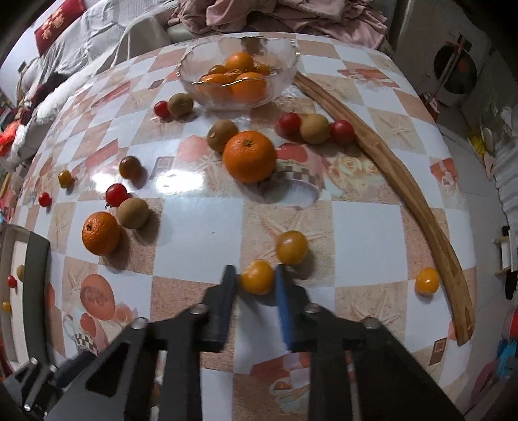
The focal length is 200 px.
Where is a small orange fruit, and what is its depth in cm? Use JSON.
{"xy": [256, 279], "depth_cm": 11.1}
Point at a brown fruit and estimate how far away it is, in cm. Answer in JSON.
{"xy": [220, 133], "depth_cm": 14.3}
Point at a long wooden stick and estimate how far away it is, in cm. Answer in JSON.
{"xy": [371, 143], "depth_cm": 14.5}
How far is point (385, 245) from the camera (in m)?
0.128
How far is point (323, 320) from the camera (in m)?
0.069
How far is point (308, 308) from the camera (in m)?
0.078
